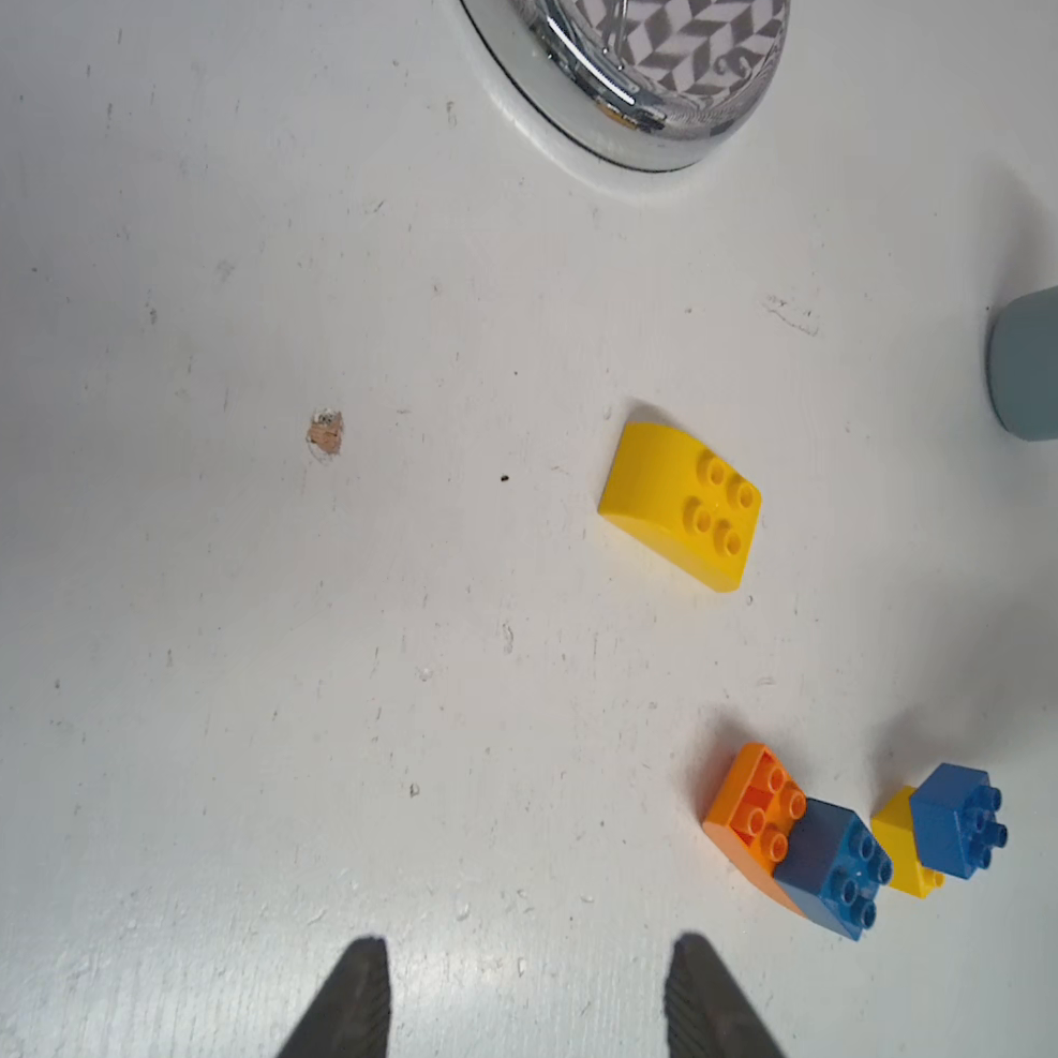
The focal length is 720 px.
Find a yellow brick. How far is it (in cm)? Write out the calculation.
Position in the image: (677, 501)
Edge pixels: (615, 456), (752, 545)
Size in pixels = sqrt((752 - 615)^2 + (545 - 456)^2) = 163 px
True size ≈ 5.7 cm
Distance = focal length * true size / size in pixels = 720 * 5.7 / 163 = 25.2 cm
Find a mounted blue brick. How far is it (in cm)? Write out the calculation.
Position in the image: (956, 804)
Edge pixels: (914, 827), (997, 814)
Size in pixels = sqrt((997 - 914)^2 + (827 - 814)^2) = 84 px
True size ≈ 3.6 cm
Distance = focal length * true size / size in pixels = 720 * 3.6 / 84 = 30.9 cm
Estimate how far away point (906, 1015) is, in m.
0.342
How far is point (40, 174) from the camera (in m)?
0.158
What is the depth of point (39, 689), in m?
0.156
